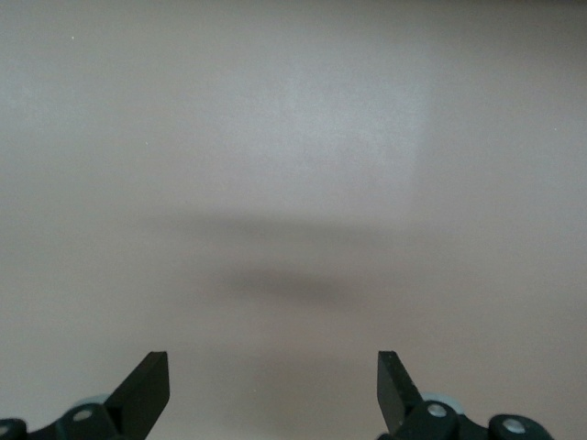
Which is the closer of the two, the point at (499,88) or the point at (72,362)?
The point at (499,88).
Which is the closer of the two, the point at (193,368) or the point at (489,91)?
The point at (489,91).
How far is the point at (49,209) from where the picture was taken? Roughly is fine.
Approx. 523 millimetres.
